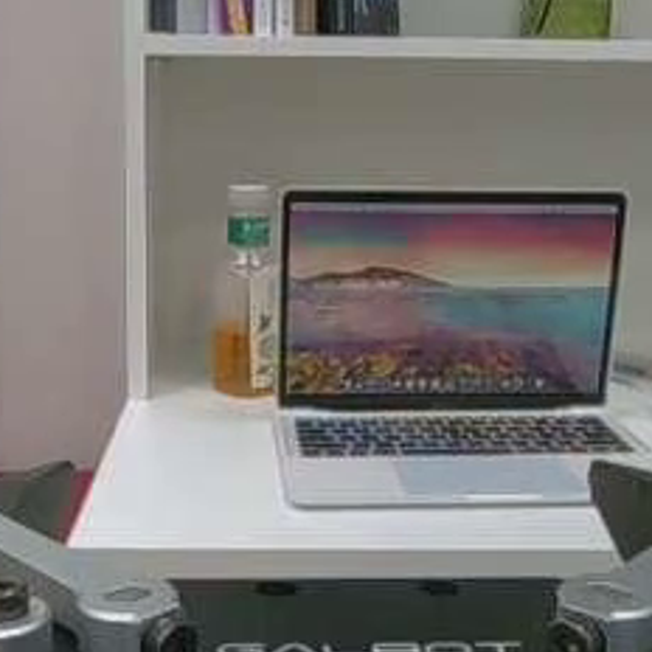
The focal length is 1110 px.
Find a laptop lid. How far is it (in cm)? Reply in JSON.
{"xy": [456, 299], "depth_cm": 93.3}
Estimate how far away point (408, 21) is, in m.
1.189
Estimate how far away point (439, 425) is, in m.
0.919
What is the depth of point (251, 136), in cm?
121.6
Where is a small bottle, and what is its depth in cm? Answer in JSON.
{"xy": [245, 324], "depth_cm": 101.7}
